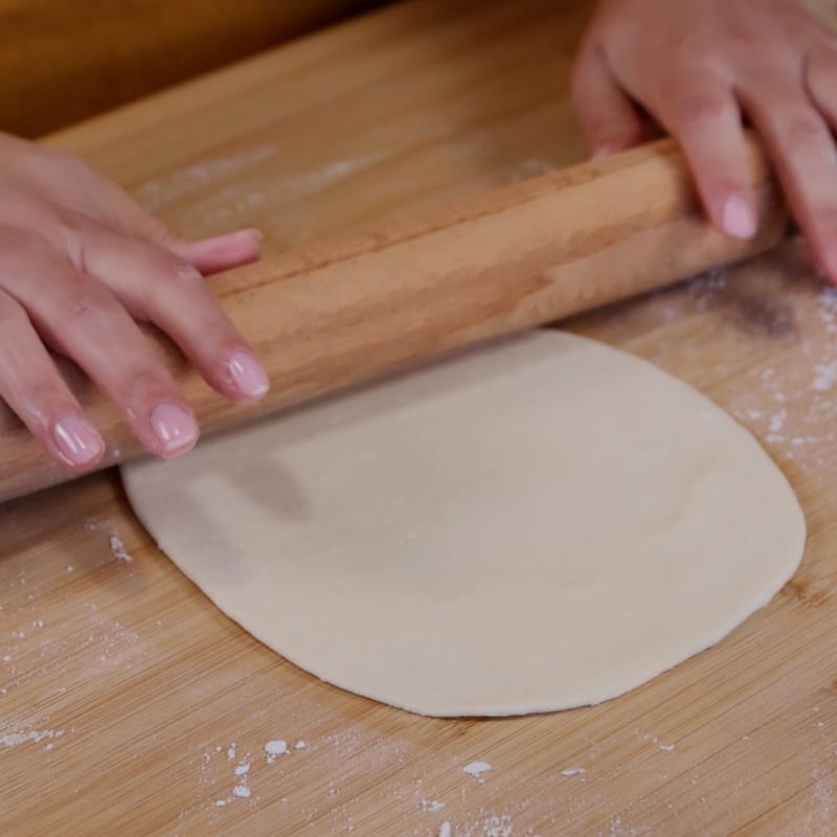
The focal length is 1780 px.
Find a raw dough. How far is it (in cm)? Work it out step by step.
Location: (484, 530)
Endpoints: (155, 536), (804, 520)
Size in the image = sqrt((804 - 155)^2 + (536 - 520)^2) = 649 px
Actual size: about 19.5 cm
Distance from the camera = focal length * actual size / size in the image = 1780 * 19.5 / 649 = 53.5 cm
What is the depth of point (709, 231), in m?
0.594
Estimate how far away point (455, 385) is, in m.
0.585
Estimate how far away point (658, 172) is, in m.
0.586
